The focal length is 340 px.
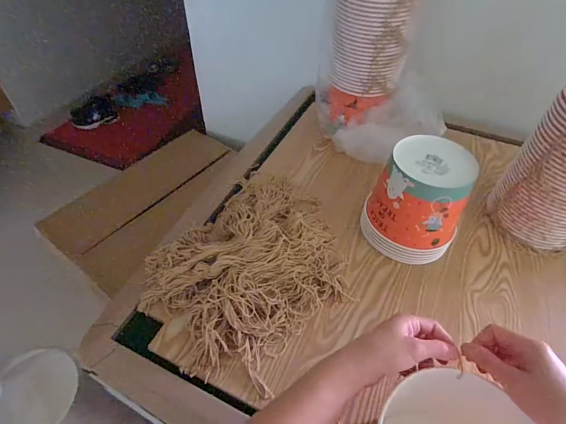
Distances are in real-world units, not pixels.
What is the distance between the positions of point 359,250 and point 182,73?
38.90 inches

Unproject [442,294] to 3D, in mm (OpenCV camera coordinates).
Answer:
(267, 139, 563)

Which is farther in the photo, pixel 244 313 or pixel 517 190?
pixel 517 190

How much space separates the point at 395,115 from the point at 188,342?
615 millimetres

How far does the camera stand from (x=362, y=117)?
30.39 inches

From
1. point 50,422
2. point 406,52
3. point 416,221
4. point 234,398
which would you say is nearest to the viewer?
point 234,398

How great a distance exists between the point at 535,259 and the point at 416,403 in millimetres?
389

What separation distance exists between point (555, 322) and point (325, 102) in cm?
61.3

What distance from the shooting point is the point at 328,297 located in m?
0.540

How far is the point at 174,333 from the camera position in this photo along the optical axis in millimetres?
509

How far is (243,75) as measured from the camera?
1311 mm

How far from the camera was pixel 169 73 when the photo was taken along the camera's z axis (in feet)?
4.008

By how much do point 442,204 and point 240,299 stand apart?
0.333m

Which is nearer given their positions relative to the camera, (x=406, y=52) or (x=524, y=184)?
(x=524, y=184)

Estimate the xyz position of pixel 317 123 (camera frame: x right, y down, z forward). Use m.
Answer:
(0.088, -0.224, 0.853)

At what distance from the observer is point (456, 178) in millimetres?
508

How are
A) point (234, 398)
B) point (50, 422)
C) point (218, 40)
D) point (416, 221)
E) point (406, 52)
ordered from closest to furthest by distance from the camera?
point (234, 398) < point (416, 221) < point (50, 422) < point (406, 52) < point (218, 40)

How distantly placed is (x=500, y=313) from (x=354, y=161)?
1.315ft

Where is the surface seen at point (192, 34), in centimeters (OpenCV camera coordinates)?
(-31.4, -61.4, 116.4)

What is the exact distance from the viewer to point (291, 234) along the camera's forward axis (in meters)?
0.569

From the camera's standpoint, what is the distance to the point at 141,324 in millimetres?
523

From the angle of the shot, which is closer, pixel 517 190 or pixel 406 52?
pixel 517 190

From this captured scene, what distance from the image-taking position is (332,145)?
801 mm
